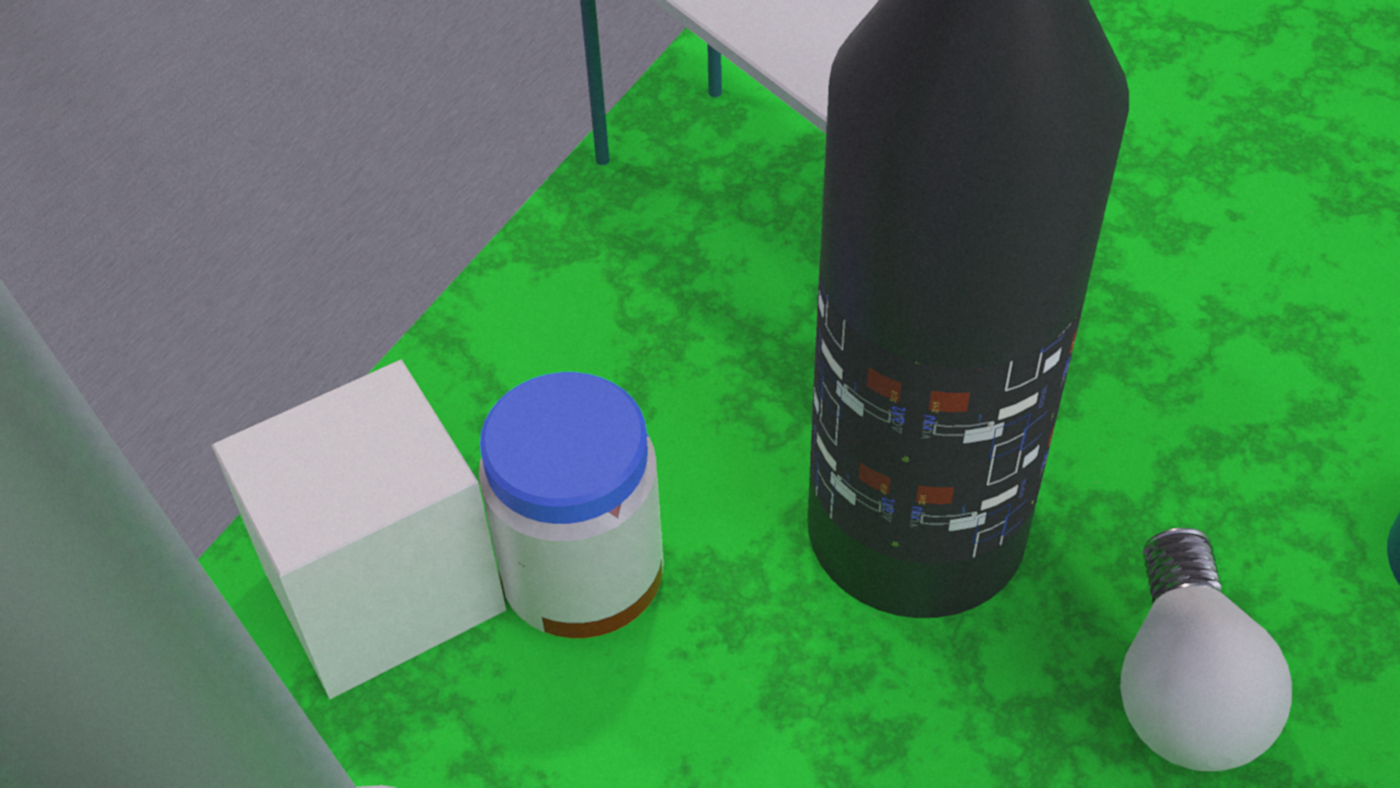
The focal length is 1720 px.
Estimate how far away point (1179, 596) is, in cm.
61.6
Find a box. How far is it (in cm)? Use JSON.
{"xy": [365, 525], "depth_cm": 58.8}
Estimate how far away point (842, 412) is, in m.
0.59
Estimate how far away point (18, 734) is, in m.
0.25
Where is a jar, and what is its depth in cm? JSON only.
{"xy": [572, 504], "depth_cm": 58.7}
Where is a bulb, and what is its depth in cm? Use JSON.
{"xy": [1201, 664], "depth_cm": 58.5}
